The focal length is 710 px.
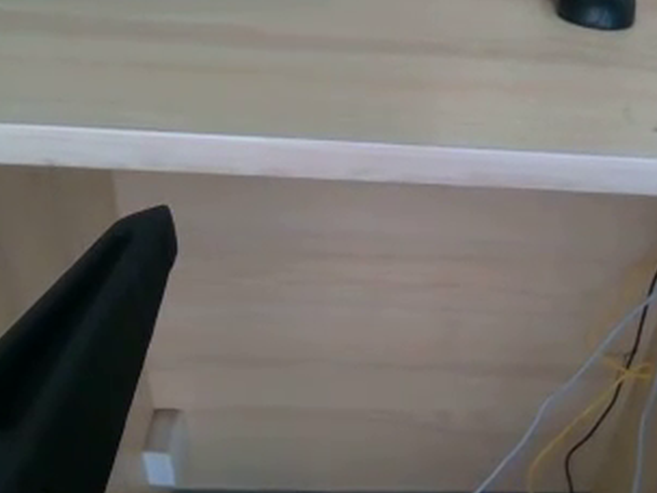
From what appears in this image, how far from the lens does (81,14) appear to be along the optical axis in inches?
16.35

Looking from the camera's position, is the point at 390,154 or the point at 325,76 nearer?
the point at 390,154

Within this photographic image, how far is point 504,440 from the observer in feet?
3.72

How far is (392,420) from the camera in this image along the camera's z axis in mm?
1122

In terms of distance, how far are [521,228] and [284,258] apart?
310mm

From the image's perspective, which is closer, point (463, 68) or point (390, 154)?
point (390, 154)

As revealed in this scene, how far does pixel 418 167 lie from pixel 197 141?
0.09 m

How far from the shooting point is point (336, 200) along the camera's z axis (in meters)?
0.88

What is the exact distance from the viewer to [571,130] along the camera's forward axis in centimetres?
31.6

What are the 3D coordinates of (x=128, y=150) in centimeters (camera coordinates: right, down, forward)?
(-8.3, -4.0, 30.5)

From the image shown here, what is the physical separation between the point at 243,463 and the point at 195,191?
0.56 m

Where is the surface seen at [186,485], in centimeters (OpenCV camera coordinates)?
(-24.4, 42.0, 125.2)

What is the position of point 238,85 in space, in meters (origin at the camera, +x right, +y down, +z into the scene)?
(-0.042, -0.076, 0.343)

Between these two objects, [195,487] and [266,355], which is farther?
[195,487]

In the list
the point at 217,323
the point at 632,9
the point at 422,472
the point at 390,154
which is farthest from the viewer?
the point at 422,472

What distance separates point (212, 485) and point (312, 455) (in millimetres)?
195

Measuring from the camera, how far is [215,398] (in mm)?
1114

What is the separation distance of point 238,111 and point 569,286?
72.9cm

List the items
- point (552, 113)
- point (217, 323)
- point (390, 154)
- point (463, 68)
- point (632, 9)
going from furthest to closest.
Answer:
point (217, 323) → point (632, 9) → point (463, 68) → point (552, 113) → point (390, 154)

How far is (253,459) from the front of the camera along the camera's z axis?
1.21 metres

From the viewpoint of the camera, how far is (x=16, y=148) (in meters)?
0.31

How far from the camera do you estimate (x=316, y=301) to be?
0.98 m

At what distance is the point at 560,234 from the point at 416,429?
16.80 inches
